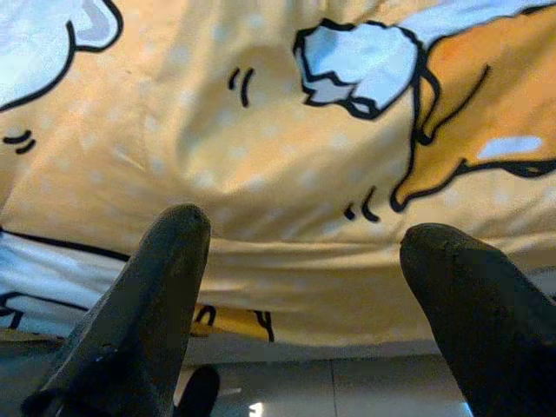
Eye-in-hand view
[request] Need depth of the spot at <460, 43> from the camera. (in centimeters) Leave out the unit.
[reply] 23.2
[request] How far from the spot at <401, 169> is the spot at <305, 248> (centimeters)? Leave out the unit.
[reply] 8.6
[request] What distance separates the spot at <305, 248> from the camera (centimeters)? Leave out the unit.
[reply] 24.9
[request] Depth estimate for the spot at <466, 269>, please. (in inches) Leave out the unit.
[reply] 2.9
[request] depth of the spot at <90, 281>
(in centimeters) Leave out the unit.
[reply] 27.8
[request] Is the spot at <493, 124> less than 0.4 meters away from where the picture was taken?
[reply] yes
